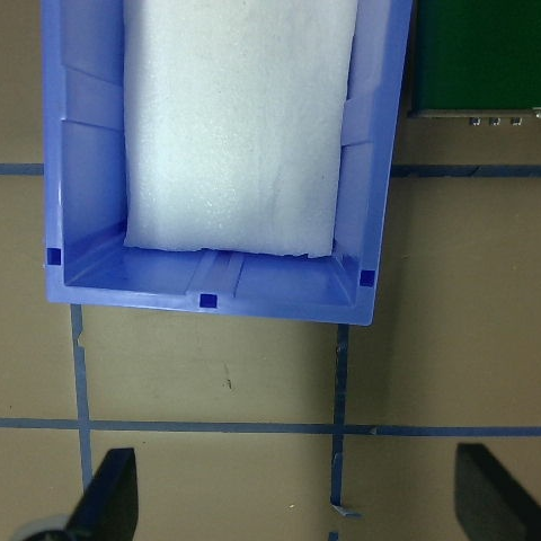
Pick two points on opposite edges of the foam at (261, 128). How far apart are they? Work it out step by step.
True size ~ 16.0 cm
Endpoints: (125, 128), (339, 128)
Size in the image = 339 - 125 = 214 px
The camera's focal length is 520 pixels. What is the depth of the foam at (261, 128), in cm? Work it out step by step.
Distance from the camera = focal length * true size / size in the image = 520 * 16.0 / 214 = 38.9 cm
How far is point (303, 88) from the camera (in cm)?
38.2
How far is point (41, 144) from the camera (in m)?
0.433
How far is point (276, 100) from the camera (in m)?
0.384
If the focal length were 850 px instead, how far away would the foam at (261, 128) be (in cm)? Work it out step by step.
Distance from the camera = focal length * true size / size in the image = 850 * 16.0 / 214 = 63.6 cm
